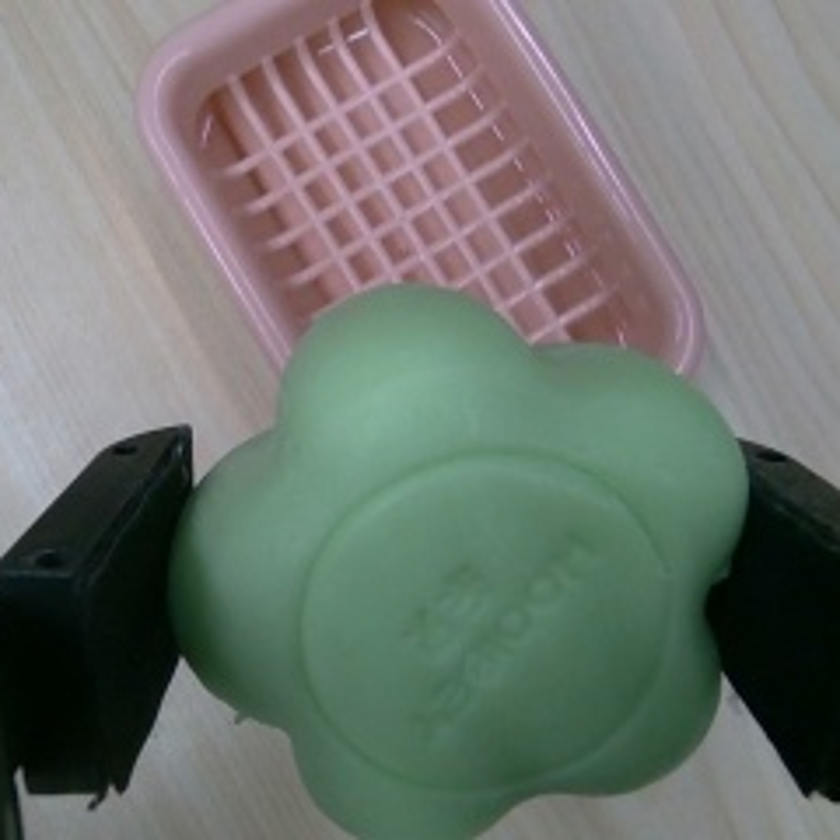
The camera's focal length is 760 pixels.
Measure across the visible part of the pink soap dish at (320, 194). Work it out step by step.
Real span ~ 9.7 cm
Opposite edges: (169, 183), (627, 187)
Span in pixels = sqrt((627 - 169)**2 + (187 - 183)**2) = 458 px
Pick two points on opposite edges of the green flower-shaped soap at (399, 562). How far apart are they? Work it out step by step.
Real span ~ 6.0 cm
Opposite edges: (192, 495), (718, 667)
Span in pixels = sqrt((718 - 192)**2 + (667 - 495)**2) = 553 px
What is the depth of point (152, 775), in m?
0.186
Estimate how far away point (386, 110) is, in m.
0.179
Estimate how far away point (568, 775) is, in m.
0.076
